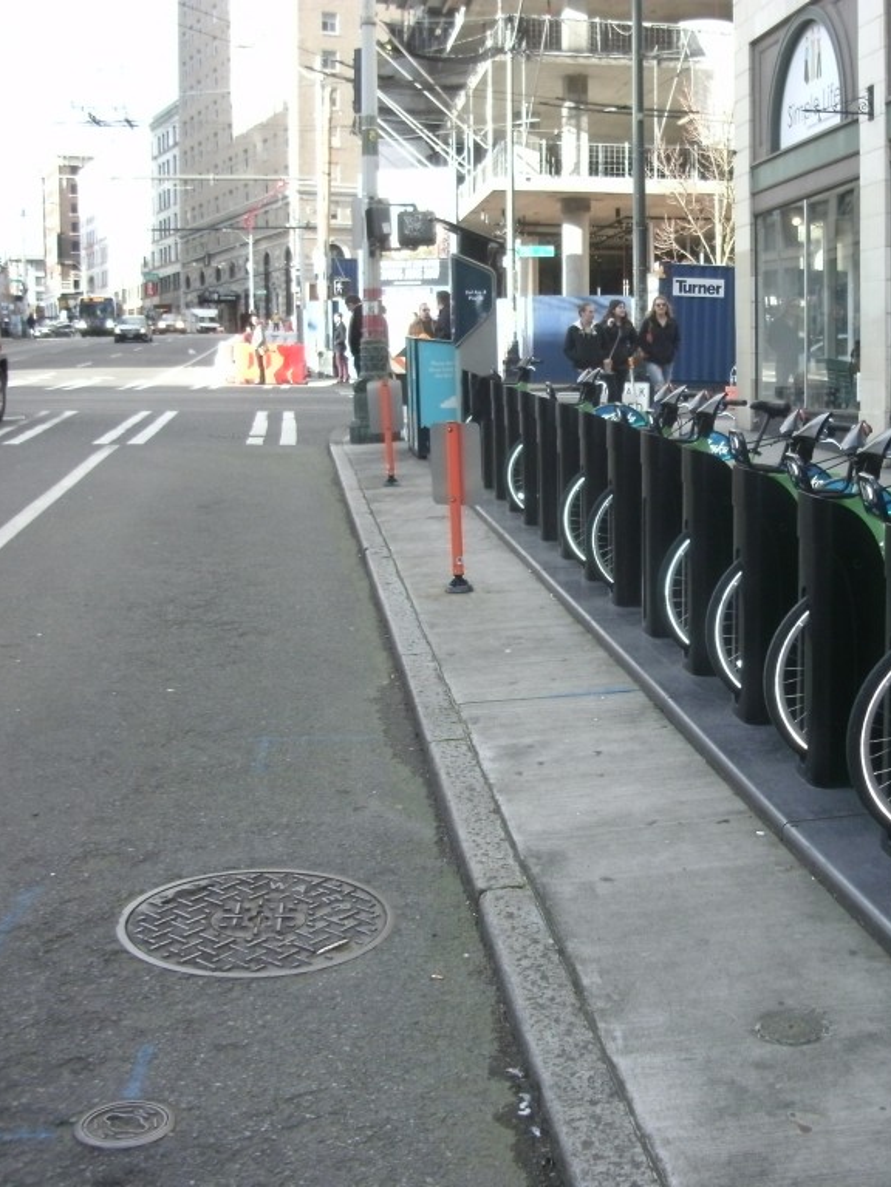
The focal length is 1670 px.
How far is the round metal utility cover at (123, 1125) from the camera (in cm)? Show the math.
Edges: (73, 1127), (174, 1123)
Real size: about 23.4 cm
Apparent size = sqrt((174 - 73)^2 + (1127 - 1123)^2) = 101 px
Depth = focal length * real size / apparent size = 1670 * 23.4 / 101 = 386.9 cm
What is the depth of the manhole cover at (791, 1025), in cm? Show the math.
Edges: (754, 1026), (827, 1030)
Real size: about 18.8 cm
Apparent size = sqrt((827 - 754)^2 + (1030 - 1026)^2) = 73 px
Depth = focal length * real size / apparent size = 1670 * 18.8 / 73 = 430.1 cm
